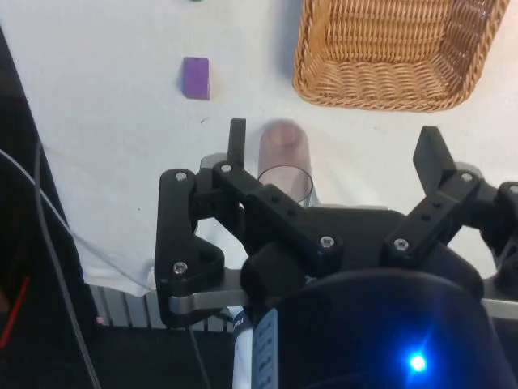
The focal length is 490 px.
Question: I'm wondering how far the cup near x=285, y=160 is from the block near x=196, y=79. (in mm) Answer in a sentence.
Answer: The distance from the block near x=196, y=79 to the cup near x=285, y=160 is 142 mm.

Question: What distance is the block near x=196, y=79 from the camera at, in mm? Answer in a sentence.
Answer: Along the camera's viewing axis, the block near x=196, y=79 is 580 mm out.

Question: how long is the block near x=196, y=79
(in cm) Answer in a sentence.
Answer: The overall length of the block near x=196, y=79 works out to 4.8 cm.

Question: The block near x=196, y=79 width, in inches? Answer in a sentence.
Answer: The width of the block near x=196, y=79 is 1.3 in.

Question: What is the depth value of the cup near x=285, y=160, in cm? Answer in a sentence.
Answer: The cup near x=285, y=160 is at a depth of 58.1 cm.

